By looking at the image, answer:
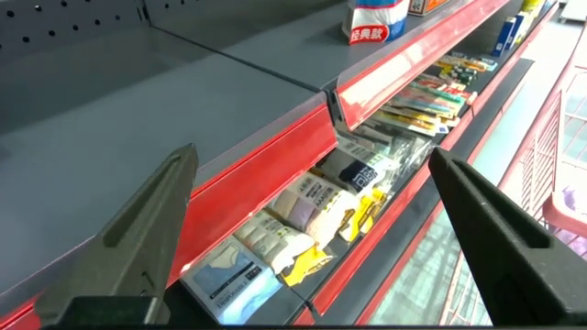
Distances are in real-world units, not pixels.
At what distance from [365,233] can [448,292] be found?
58.8 centimetres

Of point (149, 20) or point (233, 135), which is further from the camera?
point (149, 20)

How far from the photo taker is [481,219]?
95mm

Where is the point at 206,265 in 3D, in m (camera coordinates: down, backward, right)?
(0.174, -0.558, -0.162)

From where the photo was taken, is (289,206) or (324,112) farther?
(289,206)

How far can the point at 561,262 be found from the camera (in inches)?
3.00

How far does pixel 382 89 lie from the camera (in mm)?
307

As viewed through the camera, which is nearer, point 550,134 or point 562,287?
point 562,287

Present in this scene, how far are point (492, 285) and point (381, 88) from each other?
0.247 metres

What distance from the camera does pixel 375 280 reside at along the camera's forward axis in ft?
3.250

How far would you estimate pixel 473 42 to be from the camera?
137.5 centimetres

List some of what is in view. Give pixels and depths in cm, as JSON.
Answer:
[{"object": "shelf", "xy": [274, 146], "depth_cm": 22.4}]

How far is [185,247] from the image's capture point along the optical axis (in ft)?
0.611

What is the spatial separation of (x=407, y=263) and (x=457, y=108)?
59.0 centimetres

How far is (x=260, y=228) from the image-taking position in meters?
0.626

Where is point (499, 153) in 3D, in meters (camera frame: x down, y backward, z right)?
(-0.097, -1.658, 1.124)

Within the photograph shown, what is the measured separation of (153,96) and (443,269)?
1195 millimetres

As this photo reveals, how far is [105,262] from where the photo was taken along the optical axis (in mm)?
75
